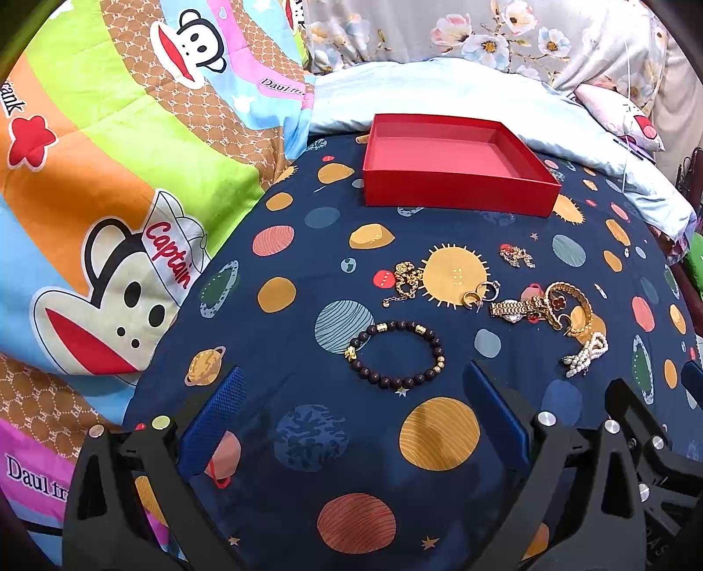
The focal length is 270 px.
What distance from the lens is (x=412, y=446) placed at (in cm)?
14.9

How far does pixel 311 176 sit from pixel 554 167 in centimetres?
44.1

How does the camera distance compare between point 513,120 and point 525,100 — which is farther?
point 525,100

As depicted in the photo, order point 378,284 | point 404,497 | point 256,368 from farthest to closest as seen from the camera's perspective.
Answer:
point 378,284 → point 256,368 → point 404,497

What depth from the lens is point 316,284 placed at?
0.240m

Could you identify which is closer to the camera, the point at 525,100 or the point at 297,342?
the point at 297,342

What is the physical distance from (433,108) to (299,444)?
0.603m

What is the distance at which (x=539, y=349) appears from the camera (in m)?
0.177

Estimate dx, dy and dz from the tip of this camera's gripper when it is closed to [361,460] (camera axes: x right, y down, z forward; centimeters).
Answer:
(0.7, 7.7, 1.6)

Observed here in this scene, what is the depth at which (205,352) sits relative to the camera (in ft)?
0.672

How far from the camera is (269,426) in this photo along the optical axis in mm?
164

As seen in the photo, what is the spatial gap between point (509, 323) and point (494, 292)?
0.033 meters

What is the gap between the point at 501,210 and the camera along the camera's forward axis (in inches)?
10.92

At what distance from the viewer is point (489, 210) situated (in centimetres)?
28.1

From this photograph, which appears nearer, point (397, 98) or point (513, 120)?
point (513, 120)

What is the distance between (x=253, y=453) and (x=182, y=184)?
272mm

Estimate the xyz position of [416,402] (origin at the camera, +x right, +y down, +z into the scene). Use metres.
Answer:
(0.044, 0.080, 0.168)

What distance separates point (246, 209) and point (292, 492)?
1.086 feet

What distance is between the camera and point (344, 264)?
0.252m

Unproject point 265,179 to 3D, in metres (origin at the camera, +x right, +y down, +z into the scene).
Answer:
(-0.131, -0.161, 0.375)

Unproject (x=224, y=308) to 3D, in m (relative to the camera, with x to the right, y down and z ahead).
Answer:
(-0.119, 0.022, 0.233)

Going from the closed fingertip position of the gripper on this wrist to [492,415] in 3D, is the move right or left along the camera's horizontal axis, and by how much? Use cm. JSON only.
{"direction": "right", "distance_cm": 5.1}

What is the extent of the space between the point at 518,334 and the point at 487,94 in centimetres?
79.3

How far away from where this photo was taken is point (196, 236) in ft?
0.862

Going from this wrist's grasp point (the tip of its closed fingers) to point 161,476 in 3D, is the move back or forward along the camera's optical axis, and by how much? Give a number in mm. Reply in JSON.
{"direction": "back", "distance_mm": 89}

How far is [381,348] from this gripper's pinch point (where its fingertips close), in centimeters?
7.1

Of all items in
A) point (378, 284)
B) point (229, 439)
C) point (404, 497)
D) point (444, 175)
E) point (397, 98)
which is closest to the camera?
point (404, 497)
